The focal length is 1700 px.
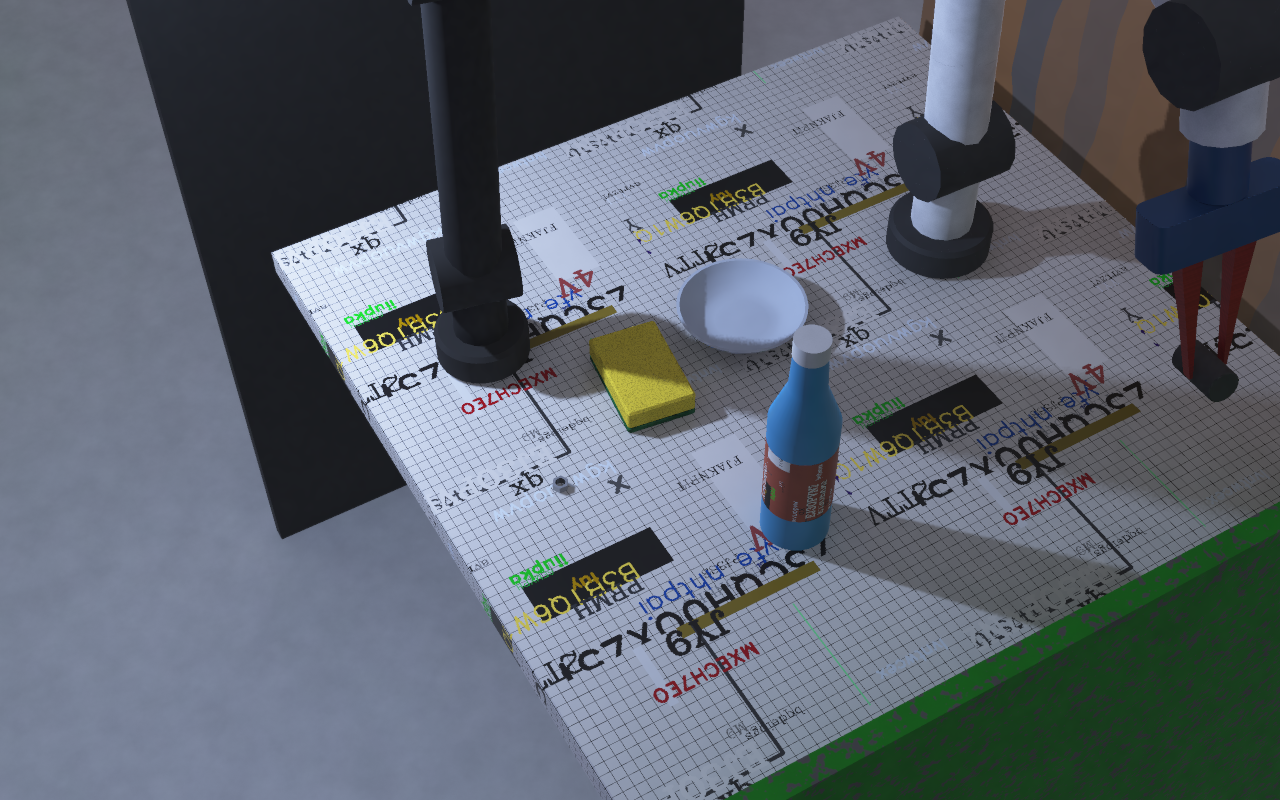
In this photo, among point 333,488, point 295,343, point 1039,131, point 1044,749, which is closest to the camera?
point 1044,749

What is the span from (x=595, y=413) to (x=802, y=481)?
0.25m

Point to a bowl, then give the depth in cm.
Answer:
(742, 305), 162.6 cm

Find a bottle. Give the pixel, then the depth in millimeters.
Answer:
(802, 447), 1337 millimeters

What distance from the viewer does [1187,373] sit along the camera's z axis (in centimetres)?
136.3

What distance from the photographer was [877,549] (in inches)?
56.73

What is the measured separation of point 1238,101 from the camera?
46.36 inches

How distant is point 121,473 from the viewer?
2611 mm

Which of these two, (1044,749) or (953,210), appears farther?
(953,210)

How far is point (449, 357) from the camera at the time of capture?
5.087ft

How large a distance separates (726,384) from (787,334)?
78mm

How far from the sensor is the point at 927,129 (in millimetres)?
1549

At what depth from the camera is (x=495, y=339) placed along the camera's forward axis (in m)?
1.55

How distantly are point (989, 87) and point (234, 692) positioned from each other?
139.1 centimetres

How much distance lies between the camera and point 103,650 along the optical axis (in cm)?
240.1

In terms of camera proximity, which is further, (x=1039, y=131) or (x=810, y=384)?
(x=1039, y=131)

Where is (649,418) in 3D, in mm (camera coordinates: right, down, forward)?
(9, 17, 1522)

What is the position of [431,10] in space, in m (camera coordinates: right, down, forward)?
(-0.149, -0.278, 1.210)

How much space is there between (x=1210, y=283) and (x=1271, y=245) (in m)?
0.11
